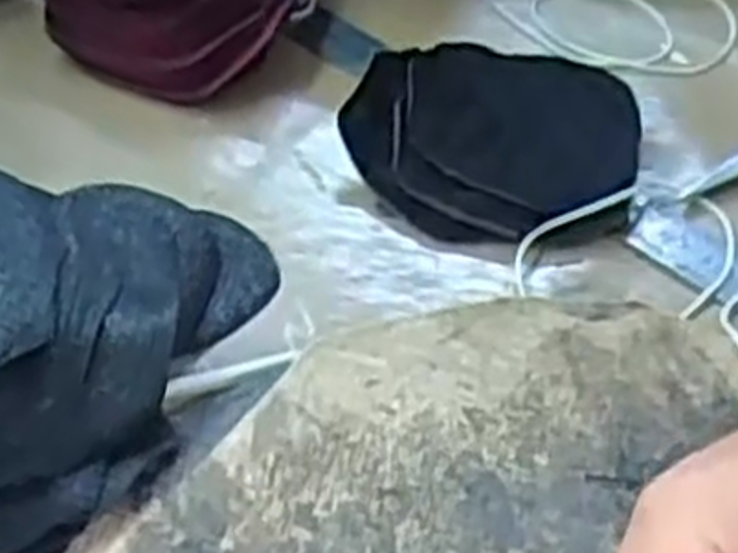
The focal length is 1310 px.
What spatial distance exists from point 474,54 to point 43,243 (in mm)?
196

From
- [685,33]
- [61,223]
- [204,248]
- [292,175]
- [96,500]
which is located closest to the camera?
[96,500]

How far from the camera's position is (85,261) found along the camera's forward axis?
368mm

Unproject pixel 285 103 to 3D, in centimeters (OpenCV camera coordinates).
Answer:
(-3.1, -6.5, 49.8)

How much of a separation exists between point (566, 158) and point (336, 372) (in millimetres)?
134

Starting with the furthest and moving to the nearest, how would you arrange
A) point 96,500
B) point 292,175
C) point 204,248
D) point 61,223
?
point 292,175
point 204,248
point 61,223
point 96,500

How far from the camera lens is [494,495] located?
0.349 metres

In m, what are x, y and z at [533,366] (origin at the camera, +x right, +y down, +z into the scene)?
(0.048, 0.026, 0.382)

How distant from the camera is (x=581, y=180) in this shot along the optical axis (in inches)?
17.81

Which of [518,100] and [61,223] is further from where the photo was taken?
[518,100]

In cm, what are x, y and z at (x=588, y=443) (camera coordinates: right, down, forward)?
(6.1, 4.7, 36.3)

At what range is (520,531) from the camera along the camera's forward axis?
0.341m

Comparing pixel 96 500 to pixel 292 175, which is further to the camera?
pixel 292 175

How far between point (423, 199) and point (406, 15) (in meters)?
0.118

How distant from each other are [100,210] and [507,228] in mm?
133

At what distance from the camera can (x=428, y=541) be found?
33.8 cm

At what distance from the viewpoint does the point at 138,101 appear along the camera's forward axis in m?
0.488

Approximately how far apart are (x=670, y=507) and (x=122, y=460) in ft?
0.482

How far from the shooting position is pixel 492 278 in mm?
433

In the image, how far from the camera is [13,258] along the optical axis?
35.3 cm

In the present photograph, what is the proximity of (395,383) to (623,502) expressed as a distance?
7.3 cm

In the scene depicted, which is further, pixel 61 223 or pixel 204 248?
pixel 204 248

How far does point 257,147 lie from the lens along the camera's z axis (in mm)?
474
